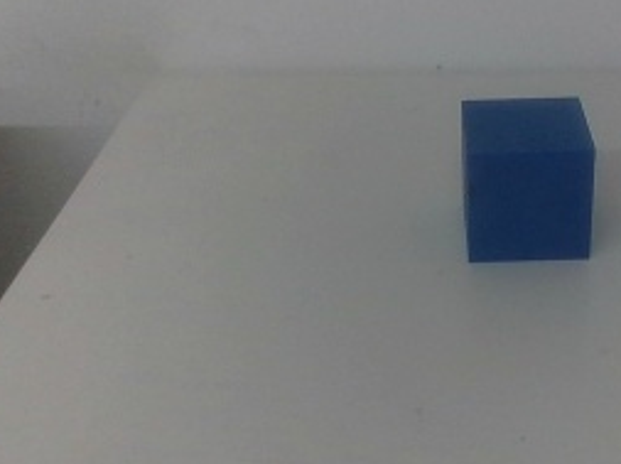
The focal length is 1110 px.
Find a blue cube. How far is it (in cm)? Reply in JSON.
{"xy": [526, 133], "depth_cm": 43.8}
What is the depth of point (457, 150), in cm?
55.2
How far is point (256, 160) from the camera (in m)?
0.552
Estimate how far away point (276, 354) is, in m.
0.410
